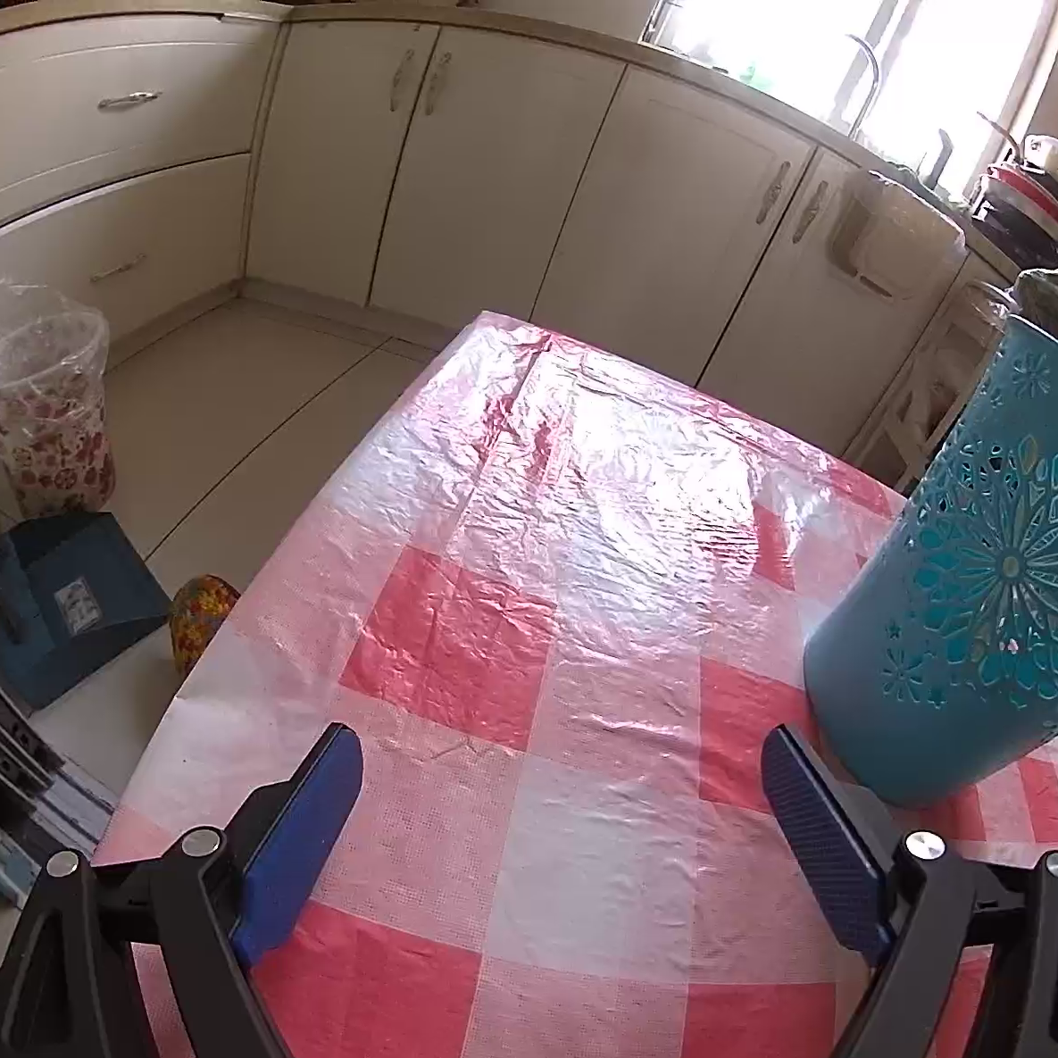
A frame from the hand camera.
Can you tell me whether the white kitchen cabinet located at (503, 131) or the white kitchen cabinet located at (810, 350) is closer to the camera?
white kitchen cabinet located at (503, 131)
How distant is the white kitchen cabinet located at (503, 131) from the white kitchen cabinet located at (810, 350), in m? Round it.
0.73
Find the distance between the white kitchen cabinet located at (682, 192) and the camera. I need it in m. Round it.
0.80
